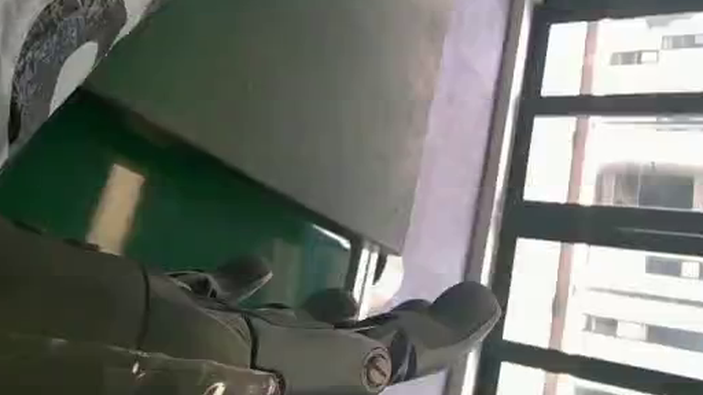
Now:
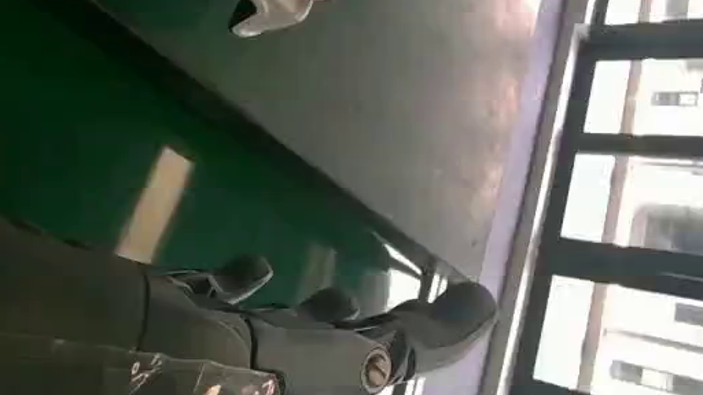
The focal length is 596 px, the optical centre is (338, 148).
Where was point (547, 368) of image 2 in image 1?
[515, 328]
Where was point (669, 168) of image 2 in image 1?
[629, 125]
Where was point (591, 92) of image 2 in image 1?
[546, 56]
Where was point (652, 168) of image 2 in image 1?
[613, 126]
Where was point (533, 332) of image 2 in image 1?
[501, 296]
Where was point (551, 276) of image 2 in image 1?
[516, 239]
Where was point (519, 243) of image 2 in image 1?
[483, 210]
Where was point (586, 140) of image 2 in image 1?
[545, 104]
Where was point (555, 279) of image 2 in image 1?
[520, 242]
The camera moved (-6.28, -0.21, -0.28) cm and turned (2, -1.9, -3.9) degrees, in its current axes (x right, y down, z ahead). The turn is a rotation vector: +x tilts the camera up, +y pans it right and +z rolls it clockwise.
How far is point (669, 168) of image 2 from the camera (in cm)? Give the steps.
Match in image 1: (629, 125)
Lens distortion: small
Without the rotation = (629, 125) rotated by (-2, 1.9, 3.9) degrees = (654, 166)
Shift in x = 654 - 669 = -15 px
Pixels from centre = 654 - 338 = 316 px
Depth = (focal length × move right - pixels from centre × move ahead) / shift = (596 × (-6.28) - 316 × (-0.28)) / (-15) = (-3742.88 - (-88.48)) / (-15) = -3654.4 / (-15) = 243.6 cm
